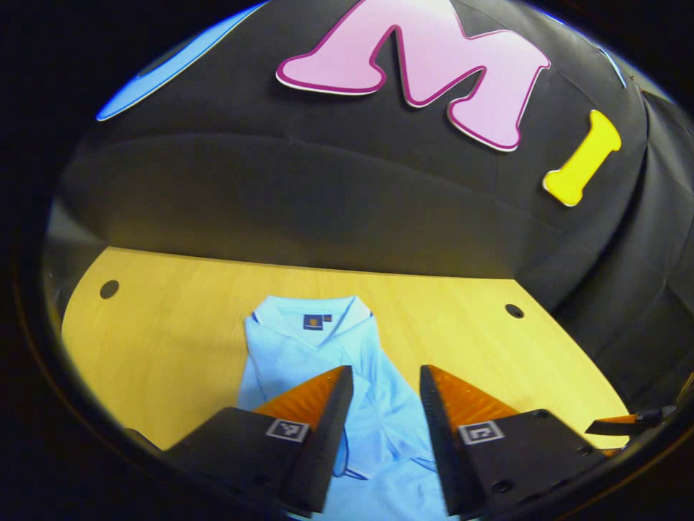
The scene depth at the spot at pixel [335, 278] is 38 cm.
The distance from the camera to the spot at pixel [400, 158] is 24 cm.
Of the spot at pixel [323, 116] and the spot at pixel [290, 177], the one nearer the lens is the spot at pixel [323, 116].
